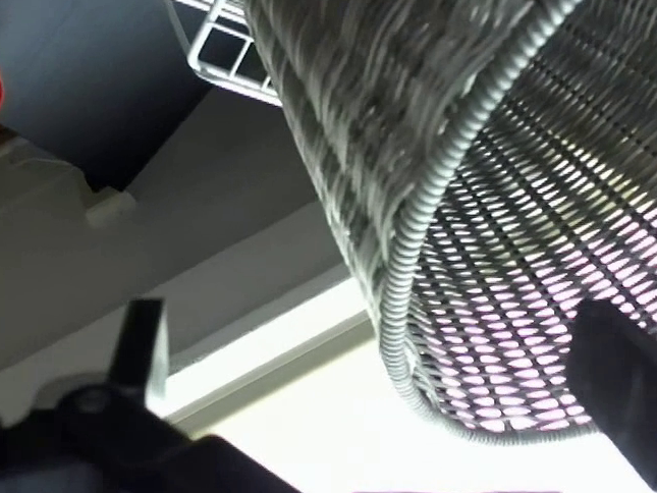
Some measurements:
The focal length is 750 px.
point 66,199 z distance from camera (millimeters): 1235
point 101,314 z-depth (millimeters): 1056
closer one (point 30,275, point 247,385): point 247,385
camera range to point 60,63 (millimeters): 810
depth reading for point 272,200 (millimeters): 1105
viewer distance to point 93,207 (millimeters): 1173
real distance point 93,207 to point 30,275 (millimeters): 149
